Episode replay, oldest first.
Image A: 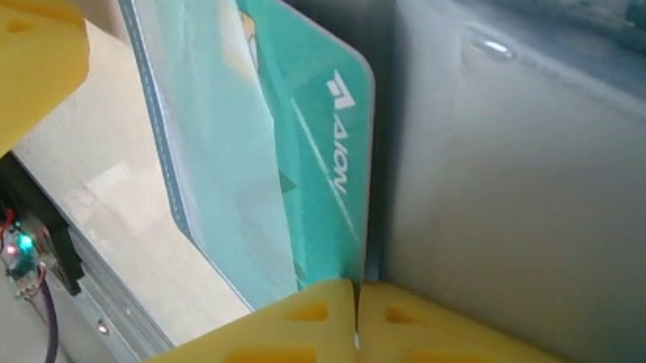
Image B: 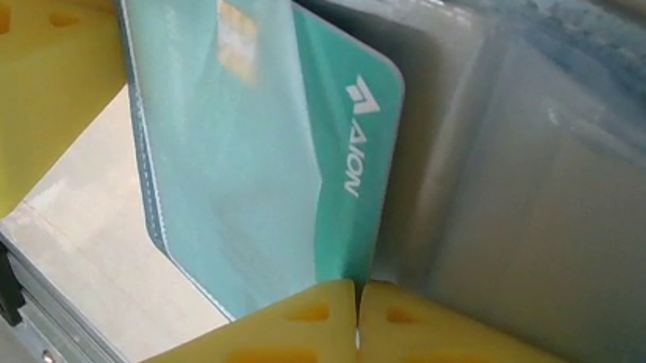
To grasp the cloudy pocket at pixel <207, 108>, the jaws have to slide left.
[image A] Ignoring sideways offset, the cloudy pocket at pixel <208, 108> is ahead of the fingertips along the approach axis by 2.7 centimeters.
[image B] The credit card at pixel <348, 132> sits 3.3 centimeters from the gripper's fingertips.
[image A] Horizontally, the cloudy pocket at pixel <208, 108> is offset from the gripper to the left.
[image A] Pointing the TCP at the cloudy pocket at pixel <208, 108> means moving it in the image up.
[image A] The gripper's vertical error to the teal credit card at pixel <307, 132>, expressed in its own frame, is 3.0 centimeters up.
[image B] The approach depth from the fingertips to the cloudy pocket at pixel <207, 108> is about 1.8 centimeters.
